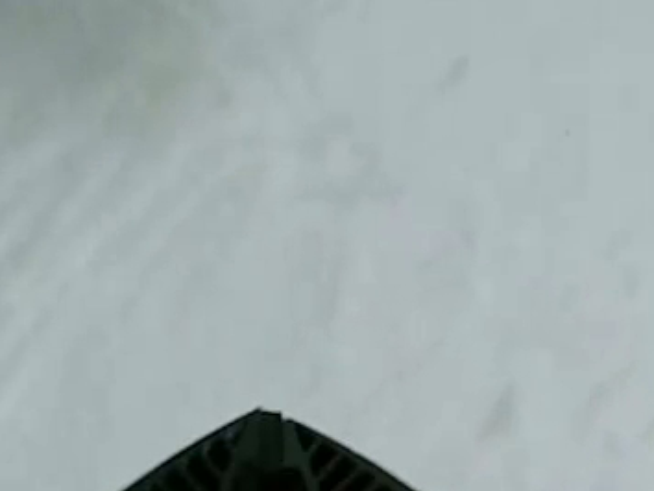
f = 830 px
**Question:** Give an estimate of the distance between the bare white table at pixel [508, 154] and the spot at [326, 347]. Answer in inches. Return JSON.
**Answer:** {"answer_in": 2.4}

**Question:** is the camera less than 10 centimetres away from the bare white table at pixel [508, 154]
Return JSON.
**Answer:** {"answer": false}

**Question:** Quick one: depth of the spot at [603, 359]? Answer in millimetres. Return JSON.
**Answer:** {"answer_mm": 203}

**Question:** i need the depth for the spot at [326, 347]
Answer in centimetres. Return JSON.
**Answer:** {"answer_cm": 19.2}

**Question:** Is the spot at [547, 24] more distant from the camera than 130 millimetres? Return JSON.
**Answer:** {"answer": true}

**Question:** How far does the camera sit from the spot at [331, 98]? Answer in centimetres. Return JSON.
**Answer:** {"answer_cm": 18.7}

